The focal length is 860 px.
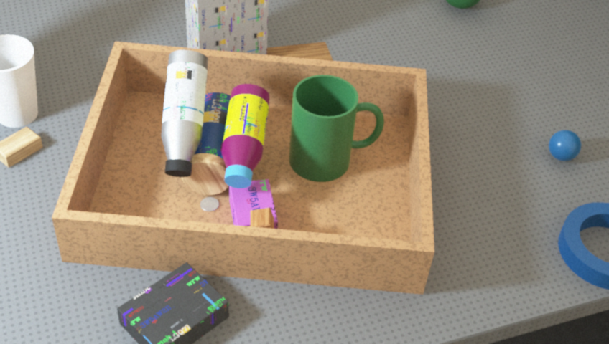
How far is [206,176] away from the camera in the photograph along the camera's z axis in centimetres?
100.0

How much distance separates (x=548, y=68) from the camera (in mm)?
1240

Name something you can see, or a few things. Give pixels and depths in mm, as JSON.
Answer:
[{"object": "ball", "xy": [564, 145], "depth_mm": 1082}]

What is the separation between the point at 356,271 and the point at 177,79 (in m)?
0.30

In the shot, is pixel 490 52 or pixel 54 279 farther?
pixel 490 52

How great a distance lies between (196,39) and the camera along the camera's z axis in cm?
115.0

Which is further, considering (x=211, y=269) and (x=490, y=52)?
(x=490, y=52)

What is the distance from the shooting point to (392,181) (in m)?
1.06

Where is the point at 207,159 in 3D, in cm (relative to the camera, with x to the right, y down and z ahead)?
(-11.0, -1.4, 98.5)

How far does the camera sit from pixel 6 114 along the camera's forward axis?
42.26 inches

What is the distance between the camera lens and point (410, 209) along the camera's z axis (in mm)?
1031

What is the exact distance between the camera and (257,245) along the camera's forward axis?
0.91 meters

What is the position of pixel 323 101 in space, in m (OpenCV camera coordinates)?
(0.023, -0.087, 1.056)

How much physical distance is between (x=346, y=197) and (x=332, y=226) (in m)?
0.05

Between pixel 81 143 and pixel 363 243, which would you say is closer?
pixel 363 243

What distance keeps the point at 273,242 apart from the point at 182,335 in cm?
13.2

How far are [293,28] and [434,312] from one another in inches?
20.45

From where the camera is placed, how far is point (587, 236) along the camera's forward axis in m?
1.02
